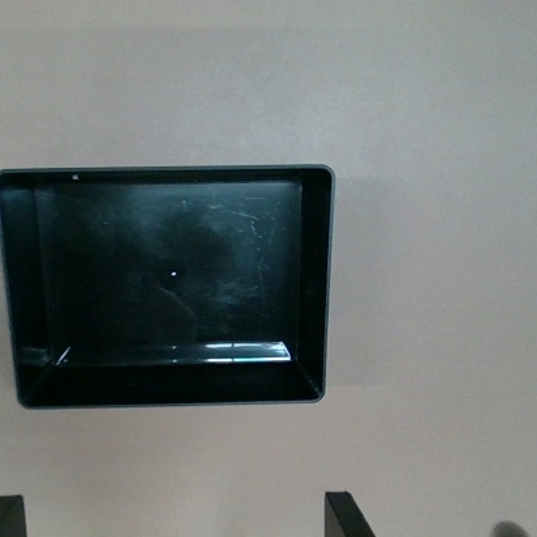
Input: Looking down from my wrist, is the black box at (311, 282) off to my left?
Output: no
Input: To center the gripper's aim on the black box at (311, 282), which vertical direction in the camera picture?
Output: up
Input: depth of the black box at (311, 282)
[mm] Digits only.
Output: 558
